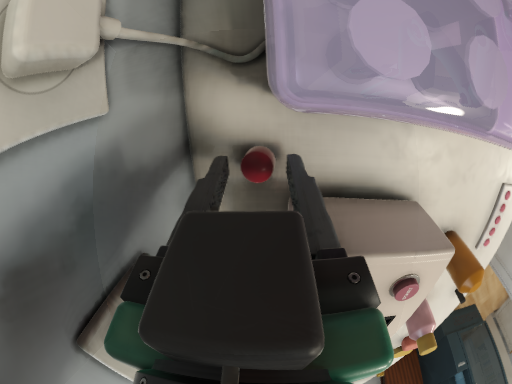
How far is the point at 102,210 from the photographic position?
0.097 meters

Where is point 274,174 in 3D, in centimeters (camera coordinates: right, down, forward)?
(1.7, -1.6, 19.4)

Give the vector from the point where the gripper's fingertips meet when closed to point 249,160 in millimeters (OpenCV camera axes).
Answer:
(-6, -2, -3)

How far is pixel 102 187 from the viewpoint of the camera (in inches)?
3.82

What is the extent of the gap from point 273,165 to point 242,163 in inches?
1.01

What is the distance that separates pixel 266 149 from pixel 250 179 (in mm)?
30

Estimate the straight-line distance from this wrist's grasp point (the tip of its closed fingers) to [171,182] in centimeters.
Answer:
7.7

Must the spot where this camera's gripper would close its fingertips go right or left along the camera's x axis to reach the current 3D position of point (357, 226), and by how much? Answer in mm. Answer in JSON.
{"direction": "right", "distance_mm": 76}

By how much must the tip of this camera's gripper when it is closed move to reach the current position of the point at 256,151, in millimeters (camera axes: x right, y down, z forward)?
(-1, -10, -2)

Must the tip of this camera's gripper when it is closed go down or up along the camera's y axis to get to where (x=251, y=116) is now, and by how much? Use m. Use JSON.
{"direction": "up", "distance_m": 0.043}

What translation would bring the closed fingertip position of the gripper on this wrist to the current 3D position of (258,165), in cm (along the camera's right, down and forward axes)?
(0.1, 0.2, -0.5)

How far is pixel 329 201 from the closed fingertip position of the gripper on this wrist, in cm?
7.4

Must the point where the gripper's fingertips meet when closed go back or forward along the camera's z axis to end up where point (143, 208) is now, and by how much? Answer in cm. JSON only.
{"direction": "back", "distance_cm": 3.1}

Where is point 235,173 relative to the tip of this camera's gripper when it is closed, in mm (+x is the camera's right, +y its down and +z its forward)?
(-21, 5, 33)

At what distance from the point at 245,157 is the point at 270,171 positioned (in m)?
0.023

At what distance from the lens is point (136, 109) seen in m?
0.119

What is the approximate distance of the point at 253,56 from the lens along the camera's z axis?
143 mm

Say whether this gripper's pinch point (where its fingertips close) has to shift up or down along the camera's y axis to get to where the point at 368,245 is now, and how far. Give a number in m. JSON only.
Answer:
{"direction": "down", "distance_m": 0.059}

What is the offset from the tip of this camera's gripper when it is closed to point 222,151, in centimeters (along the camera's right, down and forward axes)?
(-3.3, -1.6, 2.5)

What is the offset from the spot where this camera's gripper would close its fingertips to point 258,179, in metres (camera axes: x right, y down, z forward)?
(0.001, 0.013, 0.003)
